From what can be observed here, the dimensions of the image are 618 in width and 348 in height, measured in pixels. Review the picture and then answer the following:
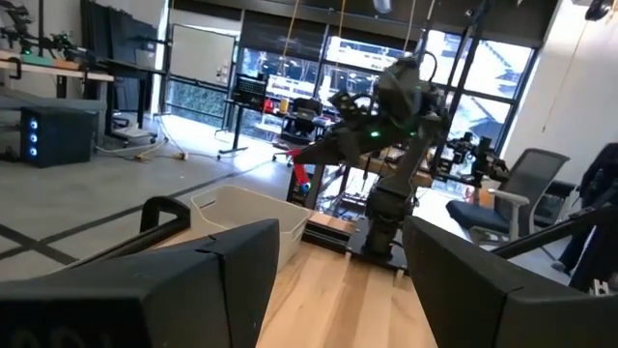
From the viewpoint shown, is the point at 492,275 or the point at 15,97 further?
the point at 15,97

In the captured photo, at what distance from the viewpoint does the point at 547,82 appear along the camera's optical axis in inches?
152.55

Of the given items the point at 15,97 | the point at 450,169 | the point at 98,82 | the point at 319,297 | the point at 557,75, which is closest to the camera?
the point at 319,297

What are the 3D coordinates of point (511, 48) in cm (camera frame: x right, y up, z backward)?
(263.2, 169.0, -408.6)

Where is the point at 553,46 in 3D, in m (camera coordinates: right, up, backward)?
(2.995, 1.608, -3.828)

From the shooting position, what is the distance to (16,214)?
2019 mm

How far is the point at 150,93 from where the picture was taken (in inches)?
183.95

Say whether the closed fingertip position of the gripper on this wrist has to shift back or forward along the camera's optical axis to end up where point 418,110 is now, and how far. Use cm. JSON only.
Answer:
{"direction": "forward", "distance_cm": 37.4}

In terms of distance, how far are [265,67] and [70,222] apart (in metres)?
3.505

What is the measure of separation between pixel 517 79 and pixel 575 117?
2.691ft

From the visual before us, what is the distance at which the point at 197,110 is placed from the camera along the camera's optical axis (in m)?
5.031

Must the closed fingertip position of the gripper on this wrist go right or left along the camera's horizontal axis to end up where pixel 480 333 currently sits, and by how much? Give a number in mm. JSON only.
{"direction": "right", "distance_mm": 25}

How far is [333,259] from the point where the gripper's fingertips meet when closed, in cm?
54.2

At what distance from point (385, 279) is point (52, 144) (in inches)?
133.43

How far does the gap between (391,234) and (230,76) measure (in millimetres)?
4663

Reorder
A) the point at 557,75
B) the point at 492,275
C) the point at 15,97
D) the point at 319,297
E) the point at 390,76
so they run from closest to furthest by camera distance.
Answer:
the point at 492,275, the point at 390,76, the point at 319,297, the point at 15,97, the point at 557,75

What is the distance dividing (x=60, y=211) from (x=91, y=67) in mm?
1982

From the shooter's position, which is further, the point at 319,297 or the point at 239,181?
the point at 239,181

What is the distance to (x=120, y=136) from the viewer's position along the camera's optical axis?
3853 mm

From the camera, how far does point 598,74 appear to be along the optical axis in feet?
11.910

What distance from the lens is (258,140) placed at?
16.229ft

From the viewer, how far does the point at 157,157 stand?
3840 mm

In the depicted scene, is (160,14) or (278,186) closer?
(278,186)

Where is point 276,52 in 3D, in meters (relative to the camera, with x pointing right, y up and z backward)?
(-0.538, 1.878, -4.722)

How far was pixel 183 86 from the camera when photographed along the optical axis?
500.0 centimetres

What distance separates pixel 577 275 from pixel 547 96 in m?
4.297

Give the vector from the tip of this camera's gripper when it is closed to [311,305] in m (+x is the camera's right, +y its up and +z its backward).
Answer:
(-0.011, -0.177, -0.365)
